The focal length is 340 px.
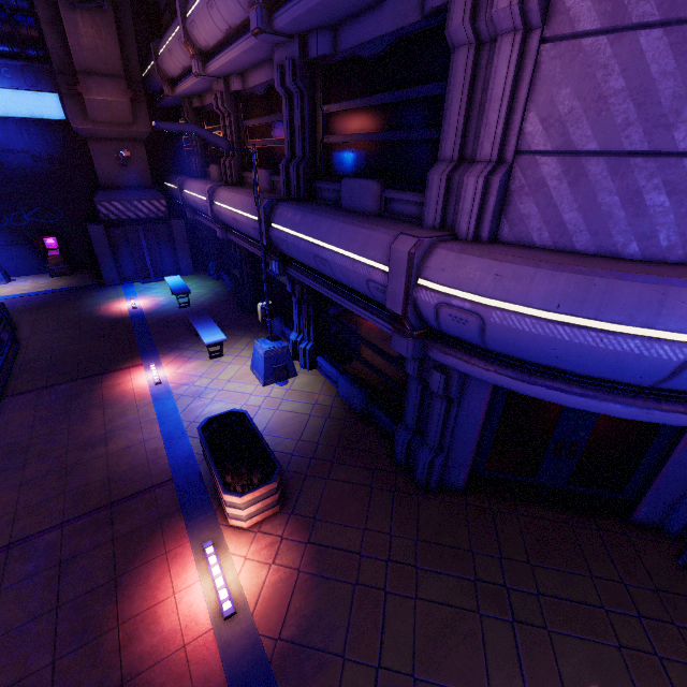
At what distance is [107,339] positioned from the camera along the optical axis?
1172 centimetres

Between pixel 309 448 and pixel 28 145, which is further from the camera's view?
pixel 28 145

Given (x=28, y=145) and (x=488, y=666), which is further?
(x=28, y=145)

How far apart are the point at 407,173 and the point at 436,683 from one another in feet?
23.6

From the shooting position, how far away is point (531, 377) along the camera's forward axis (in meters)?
4.25

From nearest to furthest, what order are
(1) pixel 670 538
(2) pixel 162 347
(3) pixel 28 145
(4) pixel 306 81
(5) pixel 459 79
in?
(5) pixel 459 79
(1) pixel 670 538
(4) pixel 306 81
(2) pixel 162 347
(3) pixel 28 145

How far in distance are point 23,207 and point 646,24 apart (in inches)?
897

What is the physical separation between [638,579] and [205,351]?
36.9ft

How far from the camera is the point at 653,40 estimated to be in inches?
121

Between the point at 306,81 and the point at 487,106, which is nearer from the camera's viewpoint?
the point at 487,106

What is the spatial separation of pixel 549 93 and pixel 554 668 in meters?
6.78

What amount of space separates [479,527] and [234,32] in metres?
11.8

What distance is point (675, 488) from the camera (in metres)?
5.60

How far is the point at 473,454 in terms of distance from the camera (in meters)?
6.16

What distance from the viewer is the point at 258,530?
584 centimetres

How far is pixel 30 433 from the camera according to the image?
7.76 m

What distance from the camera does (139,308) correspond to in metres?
14.1

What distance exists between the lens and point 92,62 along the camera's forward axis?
13.0 m

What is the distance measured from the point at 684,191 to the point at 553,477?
4.76 metres

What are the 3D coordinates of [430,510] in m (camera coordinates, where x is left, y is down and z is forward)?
(-1.59, 3.04, 6.25)

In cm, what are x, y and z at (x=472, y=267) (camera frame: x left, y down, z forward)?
(-148, -87, 393)

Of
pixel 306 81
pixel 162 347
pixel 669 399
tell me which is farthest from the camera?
pixel 162 347

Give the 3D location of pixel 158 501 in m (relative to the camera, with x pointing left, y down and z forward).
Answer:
(3.39, 2.90, 6.29)
